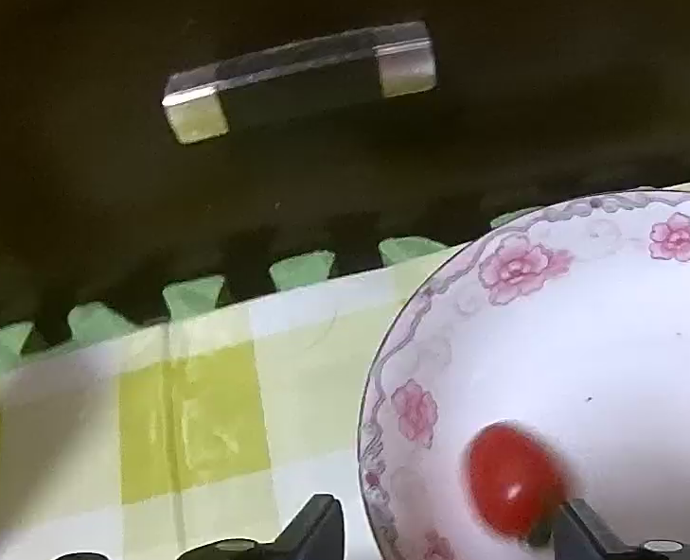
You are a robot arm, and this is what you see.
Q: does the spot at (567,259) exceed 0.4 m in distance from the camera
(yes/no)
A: No.
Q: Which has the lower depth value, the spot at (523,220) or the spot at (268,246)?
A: That's the spot at (523,220).
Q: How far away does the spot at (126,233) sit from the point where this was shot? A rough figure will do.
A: Maybe 0.28 m.
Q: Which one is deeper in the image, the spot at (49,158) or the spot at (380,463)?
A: The spot at (49,158), it's more distant.
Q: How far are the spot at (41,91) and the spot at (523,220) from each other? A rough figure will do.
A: Close to 0.18 m.
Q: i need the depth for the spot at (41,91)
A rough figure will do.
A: 0.24 m, roughly.
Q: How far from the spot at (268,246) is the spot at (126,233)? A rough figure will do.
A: I'd say 0.06 m.
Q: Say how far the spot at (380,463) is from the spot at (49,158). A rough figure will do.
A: ~0.17 m
